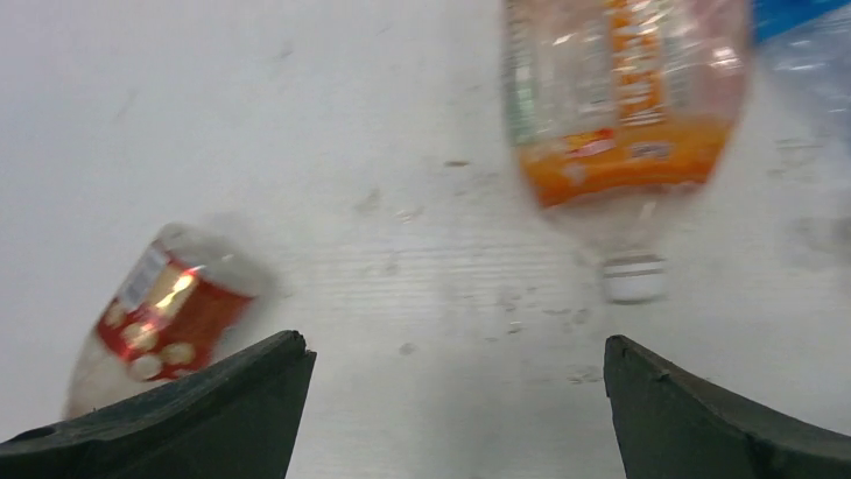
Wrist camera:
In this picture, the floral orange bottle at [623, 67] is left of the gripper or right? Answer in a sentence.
Measured against the claw, the floral orange bottle at [623, 67] lies right.
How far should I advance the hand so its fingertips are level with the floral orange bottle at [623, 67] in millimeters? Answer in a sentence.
Depth-wise, along the approach, the floral orange bottle at [623, 67] lies in front of the fingers by 161 mm.
